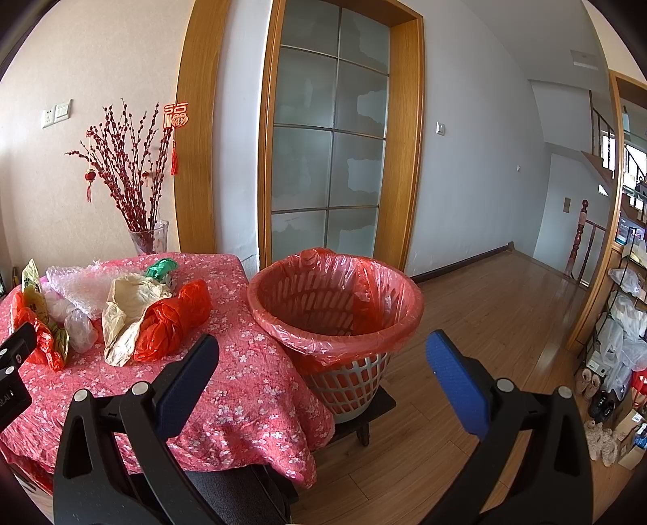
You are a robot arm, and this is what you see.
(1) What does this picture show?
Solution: It shows a room seen past black gripper jaws, with a table covered in a red cloth, a lined waste basket and a hallway leading to stairs.
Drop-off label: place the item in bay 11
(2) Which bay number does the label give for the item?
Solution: The label says the item goes in bay 11.
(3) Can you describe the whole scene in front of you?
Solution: I'm in a home with wood flooring, facing a cloth-covered table that holds crumpled plastic bags and a vase of red decorative branches. Beside it is a basket-style bin with a plastic liner, in front of a wood-framed frosted glass door. To the right, the floor leads towards a staircase, and a rack with shoes and bags stands at the edge of the view.
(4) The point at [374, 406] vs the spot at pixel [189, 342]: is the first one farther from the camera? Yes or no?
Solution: Yes
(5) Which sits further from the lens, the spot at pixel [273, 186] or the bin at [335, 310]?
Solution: The spot at pixel [273, 186]
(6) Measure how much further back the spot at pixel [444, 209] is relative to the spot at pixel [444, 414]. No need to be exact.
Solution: 931 millimeters
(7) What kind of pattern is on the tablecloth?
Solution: A small white floral pattern.
